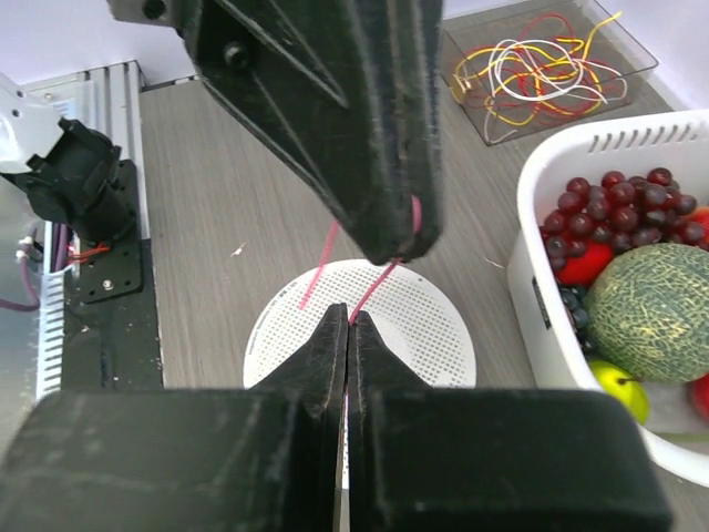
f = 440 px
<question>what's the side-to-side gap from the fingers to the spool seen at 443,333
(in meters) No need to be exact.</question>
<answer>That's 0.08 m right.</answer>
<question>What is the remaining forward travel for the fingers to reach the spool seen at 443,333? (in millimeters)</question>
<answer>118 mm in the pointing direction.</answer>
